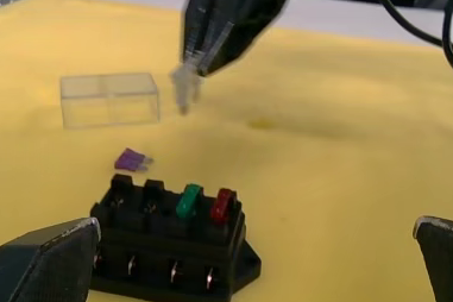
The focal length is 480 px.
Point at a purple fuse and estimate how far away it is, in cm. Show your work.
Location: (130, 159)
Edge pixels: (118, 157), (148, 167)
Span in the image = √((148 - 118)² + (167 - 157)²) = 32 px
Physical span ≈ 1.9 cm
Depth = focal length · physical span / span in the image = 480 · 1.9 / 32 = 28.5 cm
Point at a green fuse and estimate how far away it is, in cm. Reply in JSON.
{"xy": [187, 201], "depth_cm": 18.8}
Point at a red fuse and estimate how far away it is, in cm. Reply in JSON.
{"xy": [221, 206], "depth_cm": 18.4}
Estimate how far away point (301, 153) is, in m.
0.296
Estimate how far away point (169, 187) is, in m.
0.260
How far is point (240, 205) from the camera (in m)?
0.193
